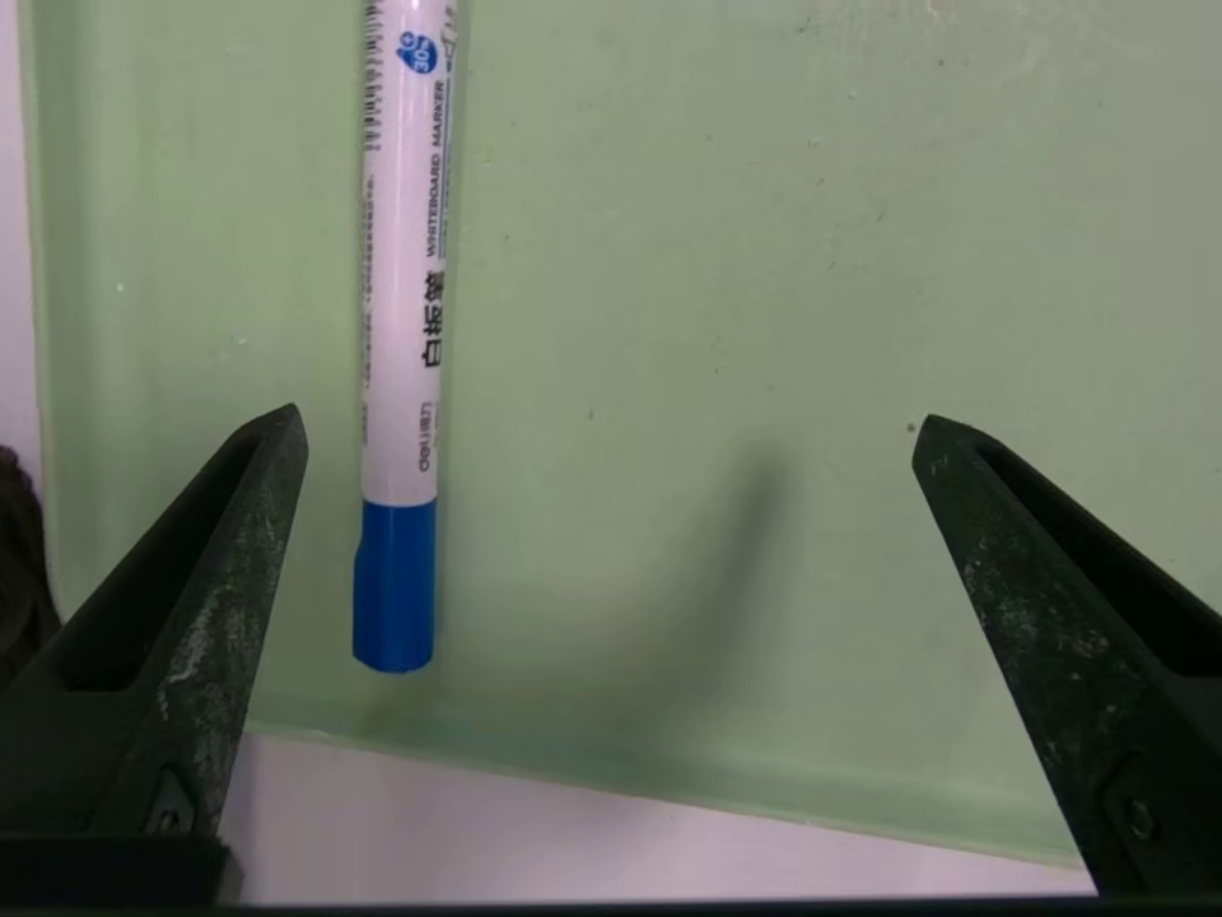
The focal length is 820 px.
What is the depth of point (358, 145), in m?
0.16
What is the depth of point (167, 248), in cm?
17.1
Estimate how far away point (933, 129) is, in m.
0.15
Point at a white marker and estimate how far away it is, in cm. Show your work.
Location: (402, 254)
Edges: (362, 335), (442, 337)
Span in pixels = sqrt((442 - 362)^2 + (337 - 335)^2) = 80 px
True span ≈ 1.5 cm
Depth = focal length * true span / span in pixels = 820 * 1.5 / 80 = 15.4 cm
